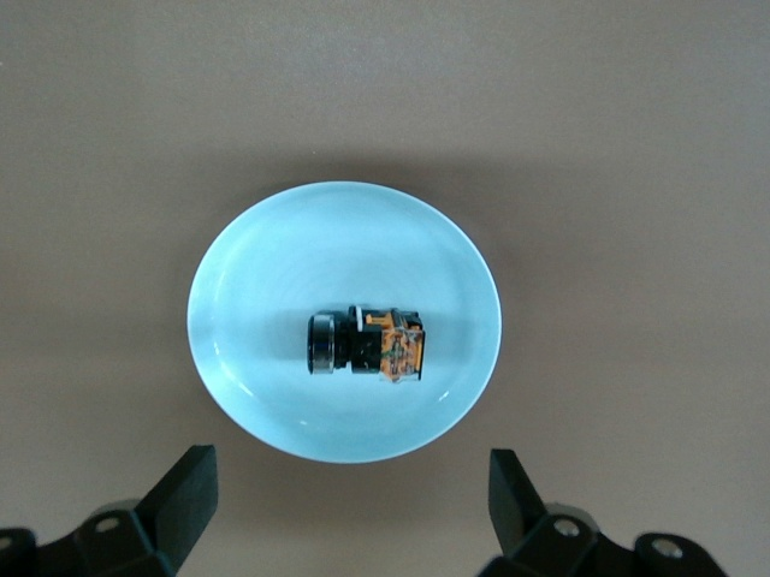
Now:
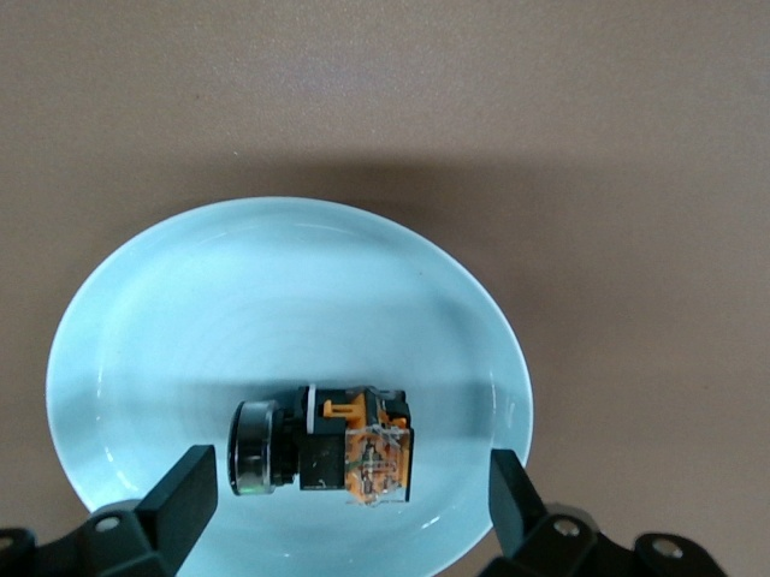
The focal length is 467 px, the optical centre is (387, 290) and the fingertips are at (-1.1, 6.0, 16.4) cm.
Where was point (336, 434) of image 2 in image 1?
[376, 332]
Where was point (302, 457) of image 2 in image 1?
[354, 347]
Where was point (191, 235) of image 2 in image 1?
[282, 206]
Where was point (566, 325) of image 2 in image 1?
[528, 276]
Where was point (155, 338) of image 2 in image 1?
[253, 273]
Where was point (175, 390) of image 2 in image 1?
[264, 307]
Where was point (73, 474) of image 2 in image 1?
[198, 362]
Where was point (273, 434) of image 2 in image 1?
[335, 335]
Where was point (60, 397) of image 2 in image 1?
[193, 312]
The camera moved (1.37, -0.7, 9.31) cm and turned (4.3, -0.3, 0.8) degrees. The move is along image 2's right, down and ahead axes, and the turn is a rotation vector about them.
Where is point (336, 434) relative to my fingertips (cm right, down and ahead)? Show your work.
Match in image 1: (376, 332)
Lens distortion: small
With the camera's turn undone = (376, 332) rotated by (-4.3, 0.3, -0.8) degrees = (379, 368)
Disparity in y = 368 - 434 = -66 px
Pixels from centre = 368 - 290 = 78 px
Depth = (focal length · move down - pixels from centre · move ahead) / disparity = (467 · (-0.7) - 78 · 9.31) / (-66) = (-326.9 - 726.18) / (-66) = -1053.08 / (-66) = 16.0 cm
Right of the camera = (x - centre x) · depth / focal length = (336 - 387) · 16.0 / 467 = -1.7 cm
Down from the camera = (y - centre y) · depth / focal length = (434 - 290) · 16.0 / 467 = 4.9 cm
Offset = (right, down, depth) - fingertips = (-1.7, 4.9, 16.0) - (-1.1, 6.0, 16.4) = (-0.6, -1.1, -0.4) cm
Would closing now pinch that exact spot? maybe
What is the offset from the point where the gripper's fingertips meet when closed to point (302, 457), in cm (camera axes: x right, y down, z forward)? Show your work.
Match in image 1: (354, 347)
Lens distortion: small
With the camera's turn undone = (354, 347) rotated by (-4.3, 0.3, -0.8) degrees = (357, 383)
Disparity in y = 383 - 457 = -74 px
Pixels from centre = 383 - 290 = 93 px
Depth = (focal length · move down - pixels from centre · move ahead) / disparity = (467 · (-0.7) - 93 · 9.31) / (-74) = (-326.9 - 865.83) / (-74) = -1192.73 / (-74) = 16.1 cm
Right of the camera = (x - centre x) · depth / focal length = (302 - 387) · 16.1 / 467 = -2.9 cm
Down from the camera = (y - centre y) · depth / focal length = (457 - 290) · 16.1 / 467 = 5.8 cm
Offset = (right, down, depth) - fingertips = (-2.9, 5.8, 16.1) - (-1.1, 6.0, 16.4) = (-1.8, -0.2, -0.3) cm
Would closing now pinch that exact spot? yes
